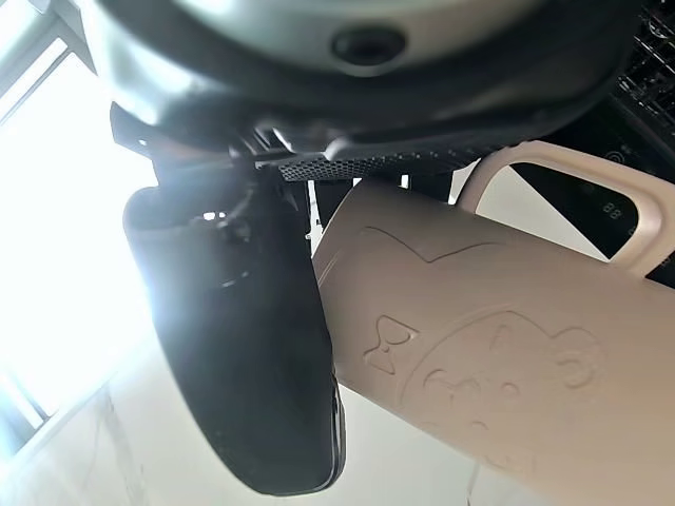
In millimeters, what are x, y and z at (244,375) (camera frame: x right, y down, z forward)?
(-21, 25, 73)

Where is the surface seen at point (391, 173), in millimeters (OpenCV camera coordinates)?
(16, -26, 90)

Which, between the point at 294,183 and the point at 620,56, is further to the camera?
the point at 294,183

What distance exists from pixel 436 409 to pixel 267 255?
62mm

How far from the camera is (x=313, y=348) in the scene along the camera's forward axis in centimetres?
8.0

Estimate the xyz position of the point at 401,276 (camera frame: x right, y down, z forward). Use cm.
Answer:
(1.8, 0.3, 8.8)

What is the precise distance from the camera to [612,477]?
7.7cm

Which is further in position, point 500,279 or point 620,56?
point 500,279

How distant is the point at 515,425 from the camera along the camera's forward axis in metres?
0.08

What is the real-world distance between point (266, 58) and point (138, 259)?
40mm

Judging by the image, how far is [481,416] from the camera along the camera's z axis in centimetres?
8.4

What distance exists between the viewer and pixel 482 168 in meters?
0.09

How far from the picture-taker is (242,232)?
58mm

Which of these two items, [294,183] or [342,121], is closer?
[342,121]

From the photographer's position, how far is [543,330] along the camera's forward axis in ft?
0.28

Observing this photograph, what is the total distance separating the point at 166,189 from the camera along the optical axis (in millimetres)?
57

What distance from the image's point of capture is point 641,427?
7.5 cm

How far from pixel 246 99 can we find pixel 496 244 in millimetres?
72

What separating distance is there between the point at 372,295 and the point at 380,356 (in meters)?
0.02

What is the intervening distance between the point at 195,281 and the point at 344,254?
4.3 centimetres

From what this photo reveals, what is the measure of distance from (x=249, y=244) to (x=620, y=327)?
0.09 m
